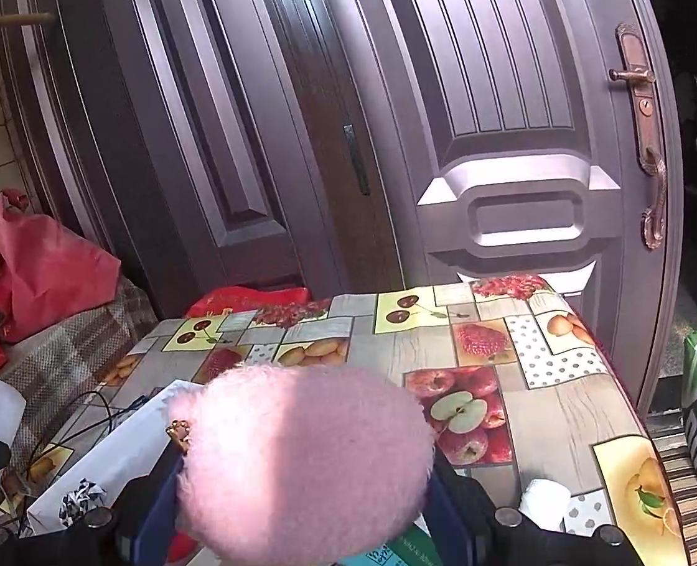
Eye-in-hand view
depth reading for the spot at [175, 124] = 89.2 cm
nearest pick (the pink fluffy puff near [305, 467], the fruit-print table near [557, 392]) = The pink fluffy puff
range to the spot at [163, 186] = 97.9 cm
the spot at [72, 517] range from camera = 29.7 cm
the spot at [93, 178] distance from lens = 79.8 cm
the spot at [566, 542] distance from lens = 6.1 cm
